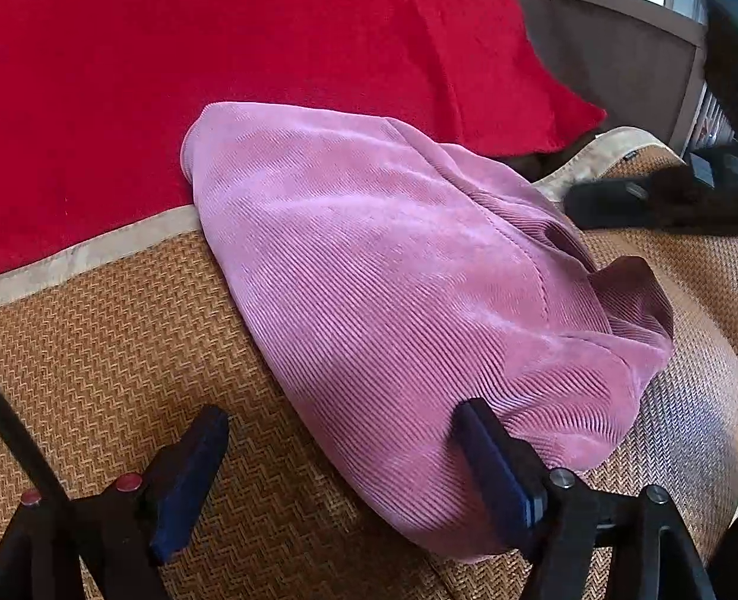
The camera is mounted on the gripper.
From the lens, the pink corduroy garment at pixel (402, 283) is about 14.2 centimetres away.
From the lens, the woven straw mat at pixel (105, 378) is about 16.3 centimetres away.
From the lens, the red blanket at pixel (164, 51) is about 28.1 centimetres away.
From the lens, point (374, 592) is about 10.8 centimetres away.
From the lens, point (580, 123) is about 49.2 centimetres away.
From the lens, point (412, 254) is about 15.3 centimetres away.
